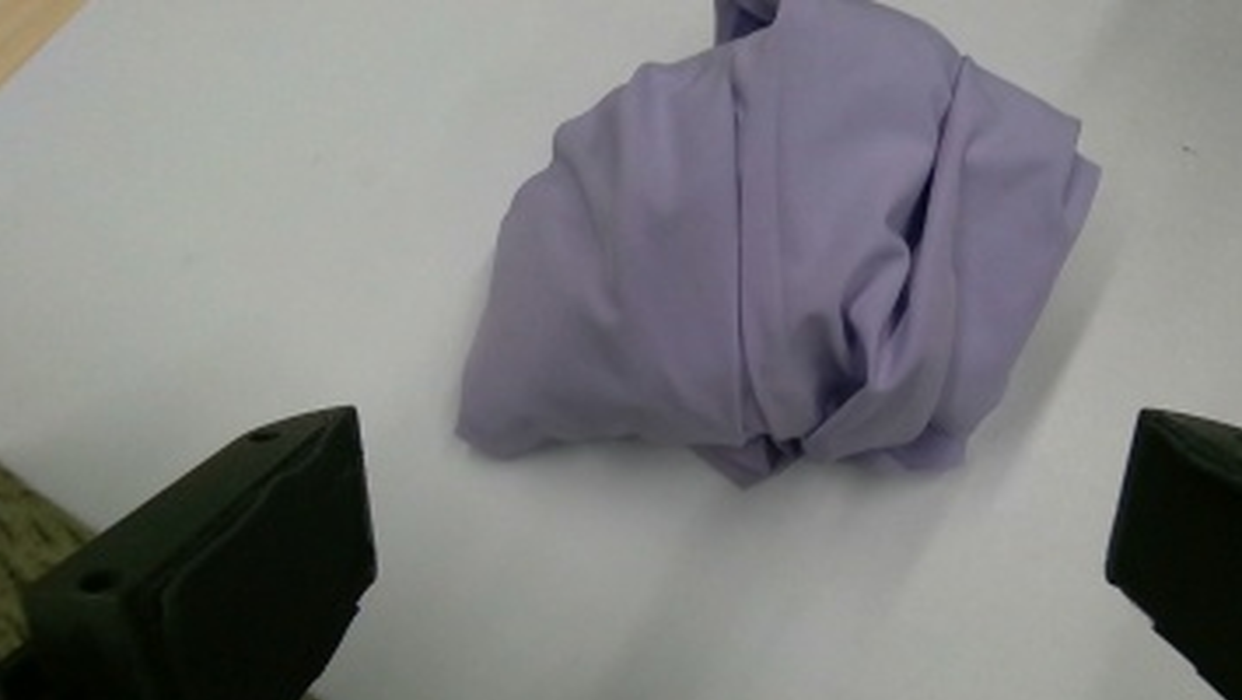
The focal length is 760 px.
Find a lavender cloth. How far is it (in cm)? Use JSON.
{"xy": [792, 225], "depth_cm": 16.2}
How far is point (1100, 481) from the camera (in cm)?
21.8
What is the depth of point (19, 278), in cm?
24.6
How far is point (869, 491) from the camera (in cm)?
21.9
